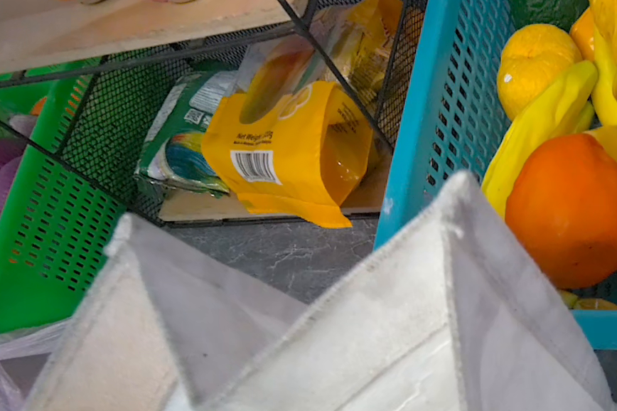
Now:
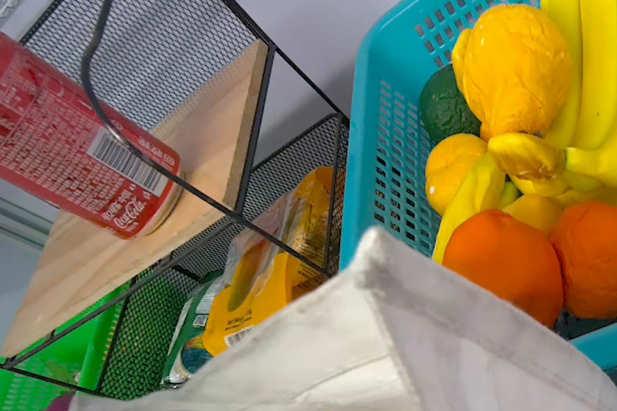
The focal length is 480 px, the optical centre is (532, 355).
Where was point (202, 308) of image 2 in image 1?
[200, 103]
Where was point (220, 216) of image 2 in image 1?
[282, 19]
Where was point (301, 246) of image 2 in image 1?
[344, 79]
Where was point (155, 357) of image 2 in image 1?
[126, 136]
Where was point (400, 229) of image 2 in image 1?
[466, 108]
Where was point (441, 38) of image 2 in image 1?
out of view
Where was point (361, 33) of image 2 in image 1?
out of view
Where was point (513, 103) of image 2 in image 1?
out of view
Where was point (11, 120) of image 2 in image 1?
out of view
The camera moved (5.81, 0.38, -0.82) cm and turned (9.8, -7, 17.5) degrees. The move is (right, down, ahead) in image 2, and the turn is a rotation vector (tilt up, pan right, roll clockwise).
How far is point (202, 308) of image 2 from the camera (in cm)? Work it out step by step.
Same point in image 1: (200, 103)
Lens distortion: small, but non-square pixels can throw off triangulation
Depth by eye ≈ 48.3 cm
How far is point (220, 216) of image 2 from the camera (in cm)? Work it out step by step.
Same point in image 1: (282, 19)
Lens distortion: small, but non-square pixels can throw off triangulation
Depth by eye ≈ 29.1 cm
